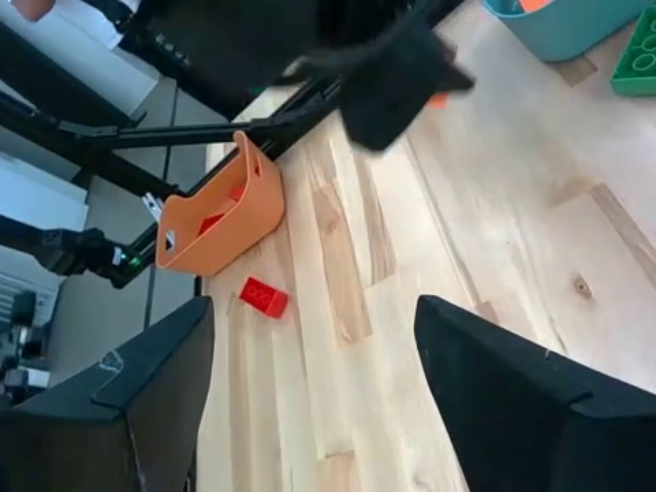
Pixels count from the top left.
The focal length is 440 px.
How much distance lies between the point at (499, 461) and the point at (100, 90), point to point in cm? 508.3
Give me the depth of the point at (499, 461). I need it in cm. 7.8
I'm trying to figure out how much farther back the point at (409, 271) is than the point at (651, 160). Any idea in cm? 9.7
